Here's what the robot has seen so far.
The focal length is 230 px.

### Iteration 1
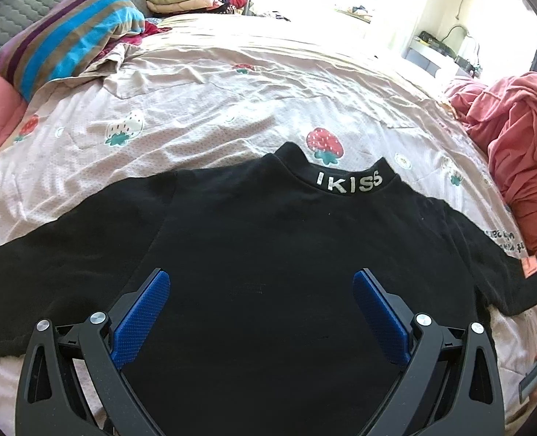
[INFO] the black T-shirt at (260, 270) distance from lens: 0.174 metres
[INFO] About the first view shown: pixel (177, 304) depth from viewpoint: 0.141 metres
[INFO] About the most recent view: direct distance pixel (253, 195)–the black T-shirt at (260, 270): 0.073 metres

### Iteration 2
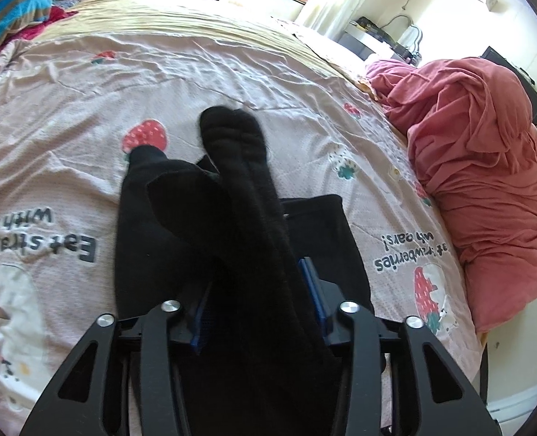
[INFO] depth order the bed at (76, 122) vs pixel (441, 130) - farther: pixel (441, 130)
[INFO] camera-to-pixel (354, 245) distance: 0.236 metres
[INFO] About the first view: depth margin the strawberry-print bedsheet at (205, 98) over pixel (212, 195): 0.109 metres
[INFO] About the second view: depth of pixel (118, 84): 0.237 metres
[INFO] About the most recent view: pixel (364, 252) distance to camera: 0.273 metres
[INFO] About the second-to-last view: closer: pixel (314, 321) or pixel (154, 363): pixel (154, 363)
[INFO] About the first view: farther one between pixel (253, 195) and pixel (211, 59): pixel (211, 59)
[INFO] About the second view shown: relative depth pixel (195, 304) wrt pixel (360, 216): -0.221 metres
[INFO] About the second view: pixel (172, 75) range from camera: 0.288 metres
